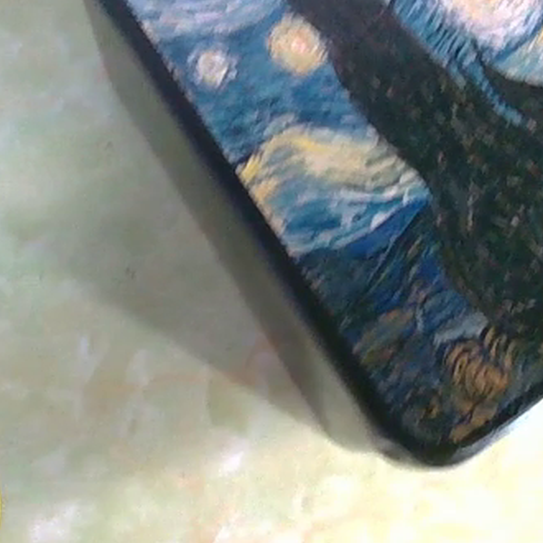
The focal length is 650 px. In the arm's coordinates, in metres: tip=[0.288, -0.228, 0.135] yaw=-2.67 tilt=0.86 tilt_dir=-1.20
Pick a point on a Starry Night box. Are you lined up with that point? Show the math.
Starry Night box: pixel (487, 125)
Going straight down, the gripper lands at: (270, 456)
Offset right in the image ≈ 0.045 m
Offset up in the image ≈ 0.075 m
Image right, in the arm's axes = (cos(yaw), sin(yaw)) = (cos(-2.67), sin(-2.67)) = (-0.891, -0.454)
Image up, in the arm's axes = (-sin(yaw), cos(yaw)) = (0.454, -0.891)
Move = offset right · image right + offset up · image up = 0.045 · (-0.891, -0.454) + 0.075 · (0.454, -0.891) = (-0.006, -0.087) m
Target = tip + move = (0.288, -0.228) + (-0.006, -0.087) = (0.282, -0.315) m
Length of the move = √((-0.006)² + (-0.087)²) = 0.087 m
Lined up (within 0.02 m)? 0.087 ≥ 0.02, so no
